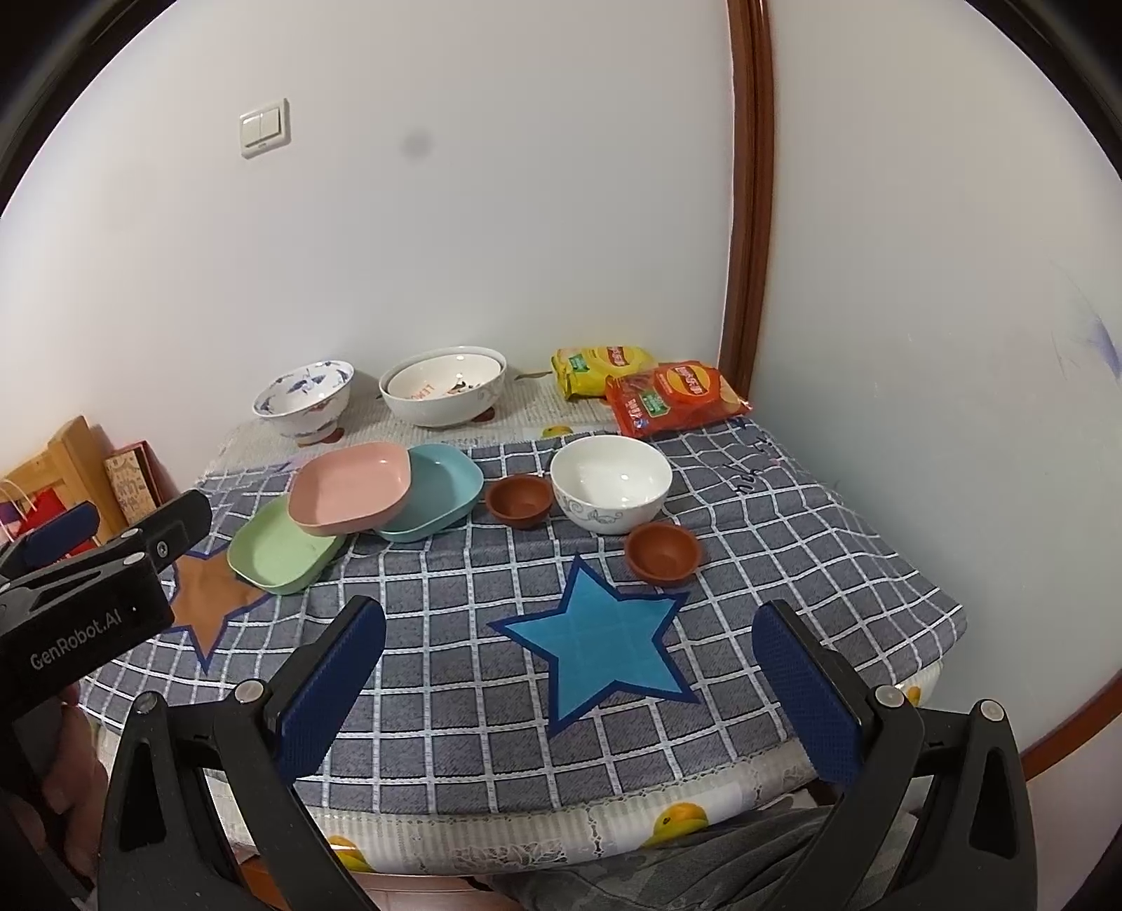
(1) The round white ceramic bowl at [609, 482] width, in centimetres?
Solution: 11.9 cm
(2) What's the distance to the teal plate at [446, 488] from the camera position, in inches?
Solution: 19.6 in
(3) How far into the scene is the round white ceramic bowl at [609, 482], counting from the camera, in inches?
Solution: 18.7 in
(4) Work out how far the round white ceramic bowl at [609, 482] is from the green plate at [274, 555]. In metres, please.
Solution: 0.396 m
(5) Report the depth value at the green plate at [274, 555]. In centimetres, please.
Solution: 40.4 cm
